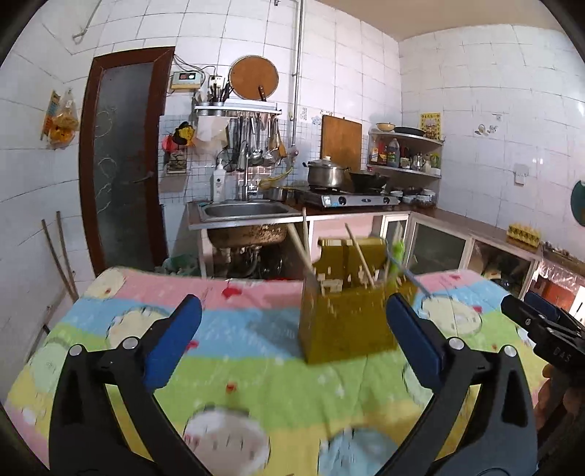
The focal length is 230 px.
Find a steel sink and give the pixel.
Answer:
(243,212)

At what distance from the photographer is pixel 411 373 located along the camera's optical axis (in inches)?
9.80

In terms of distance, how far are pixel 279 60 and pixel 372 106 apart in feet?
3.314

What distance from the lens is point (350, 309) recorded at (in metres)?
0.258

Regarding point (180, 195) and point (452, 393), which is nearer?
point (452, 393)

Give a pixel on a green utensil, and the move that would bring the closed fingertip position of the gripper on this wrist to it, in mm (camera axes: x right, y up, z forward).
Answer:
(396, 260), offset (158, -7, 186)

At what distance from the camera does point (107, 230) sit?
119.1 cm

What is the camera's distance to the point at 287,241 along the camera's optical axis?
140.2 cm

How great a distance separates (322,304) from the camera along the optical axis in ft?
0.819

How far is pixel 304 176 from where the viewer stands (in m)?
1.707

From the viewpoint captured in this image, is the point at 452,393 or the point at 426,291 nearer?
the point at 452,393

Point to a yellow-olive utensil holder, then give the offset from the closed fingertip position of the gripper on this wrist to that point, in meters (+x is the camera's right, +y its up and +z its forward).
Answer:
(345, 315), offset (0.065, -0.066, 0.130)

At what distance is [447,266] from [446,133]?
1276 mm

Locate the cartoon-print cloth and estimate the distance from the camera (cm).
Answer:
[227, 352], 29.0 cm

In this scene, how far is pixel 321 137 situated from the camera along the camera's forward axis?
67.05 inches

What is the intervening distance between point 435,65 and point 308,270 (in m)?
2.601

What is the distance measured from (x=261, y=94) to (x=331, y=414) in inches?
67.03

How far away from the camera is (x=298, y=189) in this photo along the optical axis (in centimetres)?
151.8

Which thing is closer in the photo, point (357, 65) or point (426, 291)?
point (426, 291)

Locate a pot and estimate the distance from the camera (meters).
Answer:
(328, 176), 1.379 meters

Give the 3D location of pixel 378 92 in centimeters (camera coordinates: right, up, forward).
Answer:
(86.3, 142.1, 184.1)

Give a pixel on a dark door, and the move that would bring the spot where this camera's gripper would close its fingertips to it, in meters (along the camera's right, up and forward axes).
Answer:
(124,154), offset (-1.105, 0.553, 0.989)

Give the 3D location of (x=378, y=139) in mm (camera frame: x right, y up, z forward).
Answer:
(817, 894, 1920)
